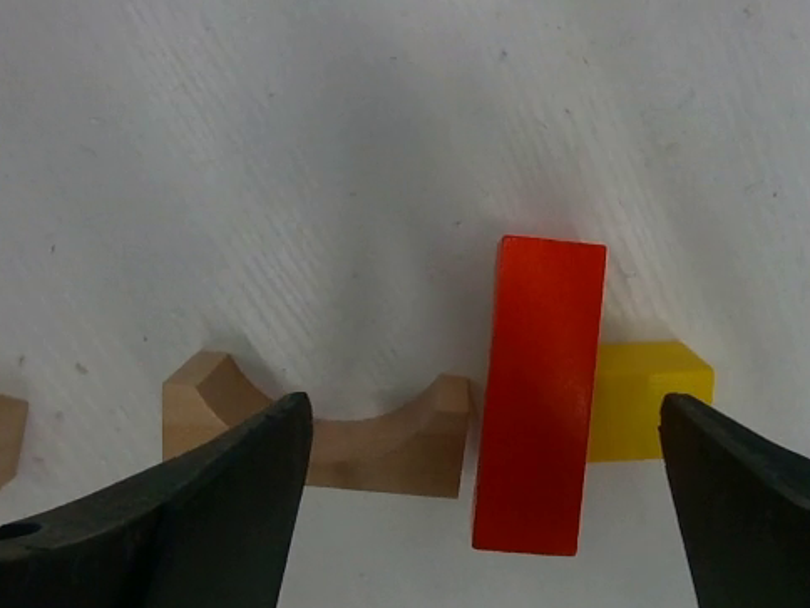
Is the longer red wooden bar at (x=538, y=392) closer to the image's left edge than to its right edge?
no
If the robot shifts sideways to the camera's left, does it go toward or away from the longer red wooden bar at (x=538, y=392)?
away from
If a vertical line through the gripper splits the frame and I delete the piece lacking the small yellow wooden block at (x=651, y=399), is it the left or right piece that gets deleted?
left
